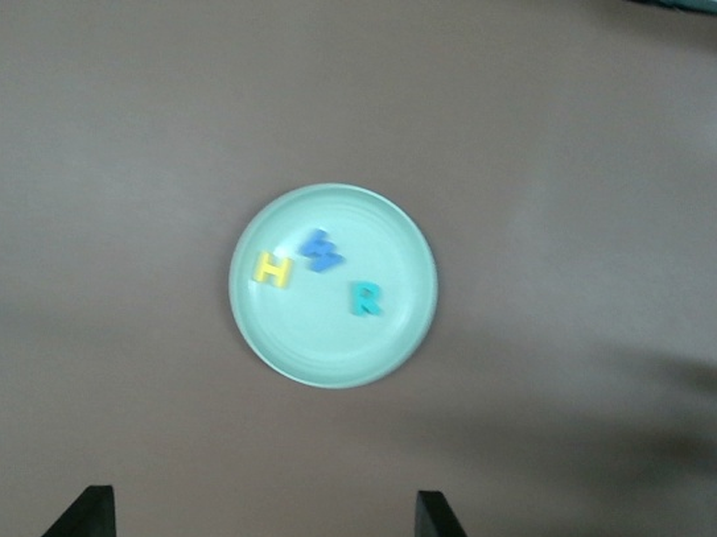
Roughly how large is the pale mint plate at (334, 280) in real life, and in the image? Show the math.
Real span ≈ 20.3 cm
Opposite edges: (230, 285), (436, 285)
Apparent span = 436 − 230 = 206 px
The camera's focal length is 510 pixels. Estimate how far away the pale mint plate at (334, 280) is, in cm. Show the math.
Distance = focal length × real span / apparent span = 510 × 20.3 / 206 = 50.3 cm
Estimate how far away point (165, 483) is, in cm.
56.0
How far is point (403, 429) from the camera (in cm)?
54.3
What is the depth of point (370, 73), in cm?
50.8
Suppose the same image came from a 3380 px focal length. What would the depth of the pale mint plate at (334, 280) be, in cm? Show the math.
Distance = focal length × real span / apparent span = 3380 × 20.3 / 206 = 333.1 cm
